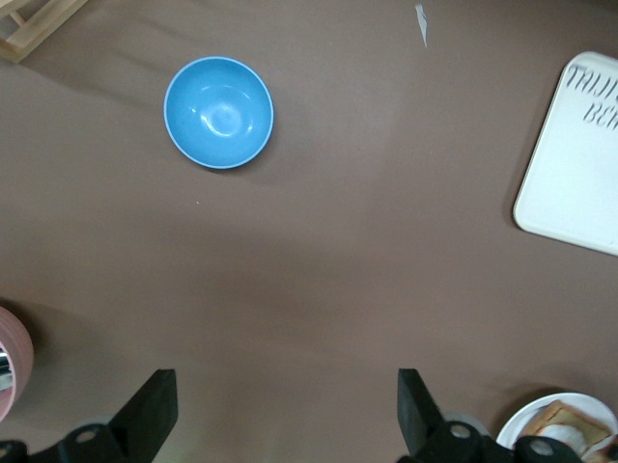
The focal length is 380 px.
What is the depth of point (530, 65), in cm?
53.3
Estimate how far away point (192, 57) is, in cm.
49.9
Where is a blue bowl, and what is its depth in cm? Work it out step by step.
Location: (217, 108)
Edges: (219, 57), (219, 168)
Apparent span = 168 - 57 = 111 px
Physical span ≈ 13.5 cm
Distance from the camera = focal length · physical span / apparent span = 380 · 13.5 / 111 = 46.2 cm
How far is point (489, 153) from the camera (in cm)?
55.5
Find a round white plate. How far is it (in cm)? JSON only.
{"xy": [591, 405], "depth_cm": 62.2}
